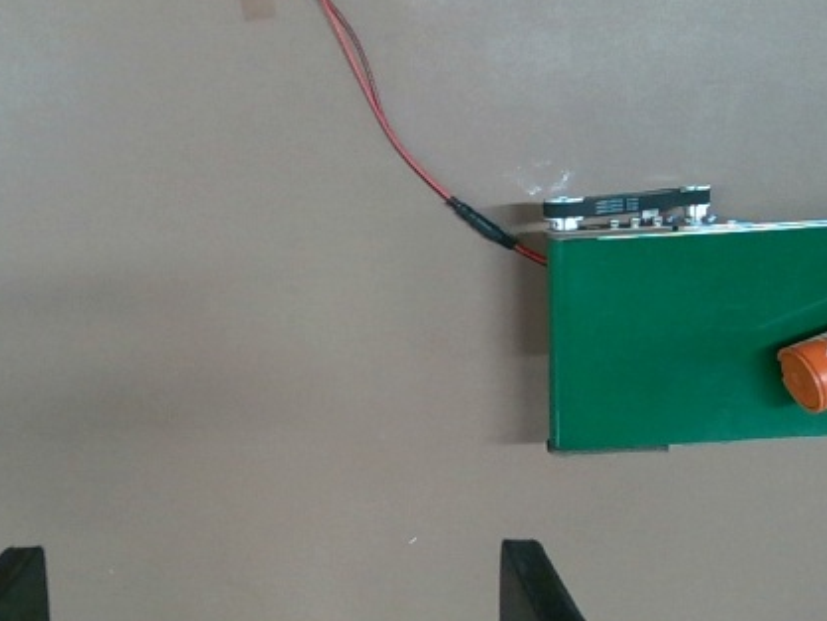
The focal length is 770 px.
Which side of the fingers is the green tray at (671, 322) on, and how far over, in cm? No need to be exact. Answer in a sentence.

The horizontal offset in the image from the tool tip to the green tray at (671, 322) is 24 cm right.

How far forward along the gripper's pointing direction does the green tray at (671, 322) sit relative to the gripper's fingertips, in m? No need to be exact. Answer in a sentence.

Depth-wise, along the approach, the green tray at (671, 322) lies in front of the fingers by 0.35 m.

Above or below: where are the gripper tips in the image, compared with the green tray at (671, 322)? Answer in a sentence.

In the image, the gripper tips are below the green tray at (671, 322).

